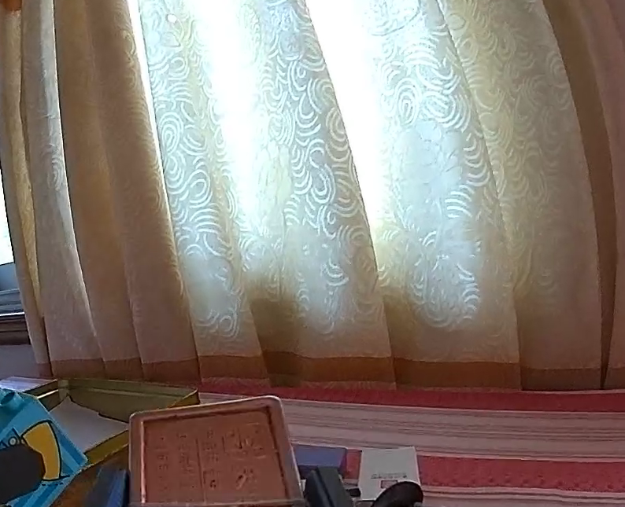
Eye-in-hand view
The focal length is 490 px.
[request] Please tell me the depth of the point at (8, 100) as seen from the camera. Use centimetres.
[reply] 67.3 centimetres
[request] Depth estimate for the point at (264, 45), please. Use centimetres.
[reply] 55.1 centimetres
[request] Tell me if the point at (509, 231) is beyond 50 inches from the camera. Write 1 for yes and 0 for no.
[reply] 0
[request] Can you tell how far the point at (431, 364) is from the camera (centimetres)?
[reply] 53.9 centimetres
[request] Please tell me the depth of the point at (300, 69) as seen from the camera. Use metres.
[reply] 0.527 metres
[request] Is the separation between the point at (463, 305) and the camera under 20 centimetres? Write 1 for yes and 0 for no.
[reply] 0
